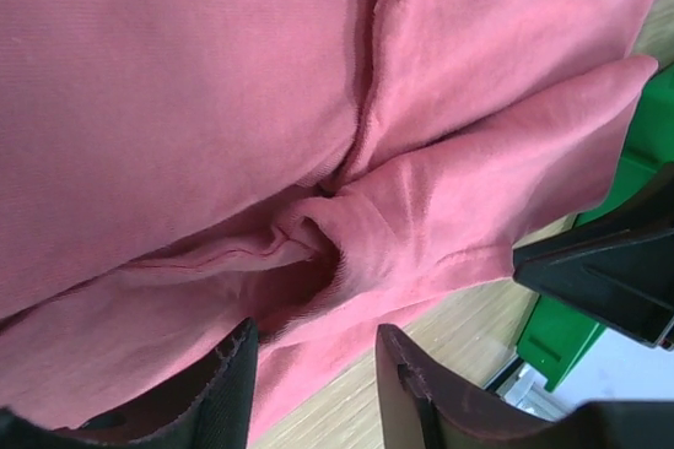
With respect to the gripper, is the cloth @ [183, 151] located on the left or on the right? left
